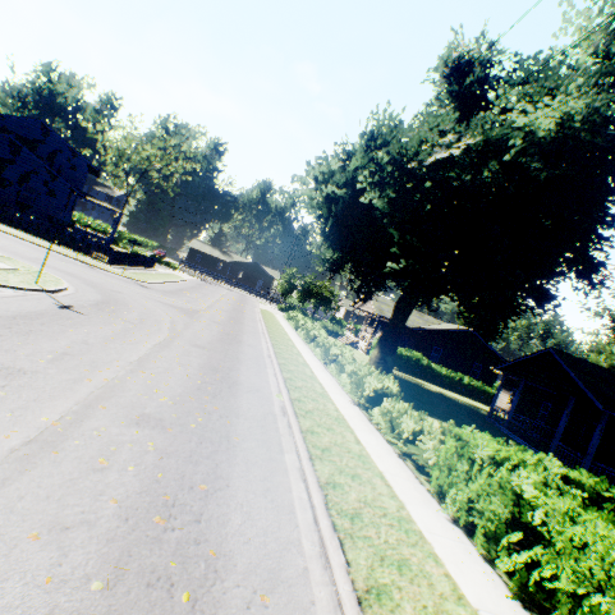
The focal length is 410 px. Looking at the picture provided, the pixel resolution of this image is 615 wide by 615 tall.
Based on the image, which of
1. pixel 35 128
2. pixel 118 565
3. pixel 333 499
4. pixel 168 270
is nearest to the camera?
pixel 118 565

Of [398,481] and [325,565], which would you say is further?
[398,481]

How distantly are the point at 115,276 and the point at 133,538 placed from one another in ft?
77.9

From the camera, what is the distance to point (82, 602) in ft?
11.7

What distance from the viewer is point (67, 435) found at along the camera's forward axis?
5.99m

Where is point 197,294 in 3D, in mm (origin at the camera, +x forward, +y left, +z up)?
(35483, 9684, 1114)

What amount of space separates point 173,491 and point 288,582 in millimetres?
1962

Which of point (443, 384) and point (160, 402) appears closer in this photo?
point (160, 402)

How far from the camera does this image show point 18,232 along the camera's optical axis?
2767 cm

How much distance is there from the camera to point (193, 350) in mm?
14426

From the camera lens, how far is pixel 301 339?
32057mm

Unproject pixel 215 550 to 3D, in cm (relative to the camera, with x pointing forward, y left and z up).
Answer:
(494, 111, -292)

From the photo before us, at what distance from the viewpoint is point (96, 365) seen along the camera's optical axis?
30.3 ft

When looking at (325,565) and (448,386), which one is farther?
(448,386)

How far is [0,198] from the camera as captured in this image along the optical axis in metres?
32.9

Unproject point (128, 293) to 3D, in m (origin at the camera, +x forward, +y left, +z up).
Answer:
(21.05, 9.38, 0.73)

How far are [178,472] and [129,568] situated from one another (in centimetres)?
214

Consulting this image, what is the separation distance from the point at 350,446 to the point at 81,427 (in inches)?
257

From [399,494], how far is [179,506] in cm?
512

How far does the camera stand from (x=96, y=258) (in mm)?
29522

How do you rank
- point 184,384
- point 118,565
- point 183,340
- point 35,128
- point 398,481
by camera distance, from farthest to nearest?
point 35,128 > point 183,340 > point 184,384 > point 398,481 > point 118,565

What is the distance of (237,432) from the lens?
345 inches

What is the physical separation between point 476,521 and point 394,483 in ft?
6.34
